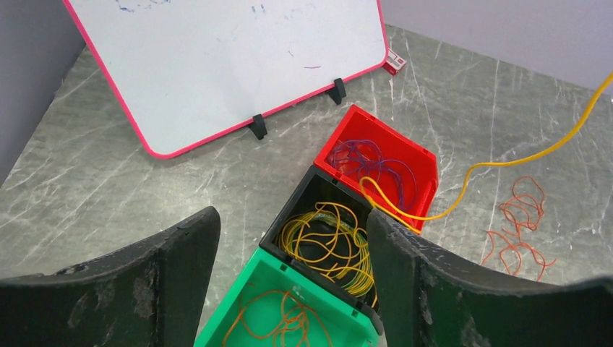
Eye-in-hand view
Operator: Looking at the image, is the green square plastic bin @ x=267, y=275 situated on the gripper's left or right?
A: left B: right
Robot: A: left
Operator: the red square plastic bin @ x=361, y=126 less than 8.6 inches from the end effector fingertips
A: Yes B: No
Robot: B: No
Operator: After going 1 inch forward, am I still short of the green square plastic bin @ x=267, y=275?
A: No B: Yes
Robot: B: Yes
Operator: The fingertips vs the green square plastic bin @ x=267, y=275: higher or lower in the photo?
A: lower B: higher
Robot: B: higher
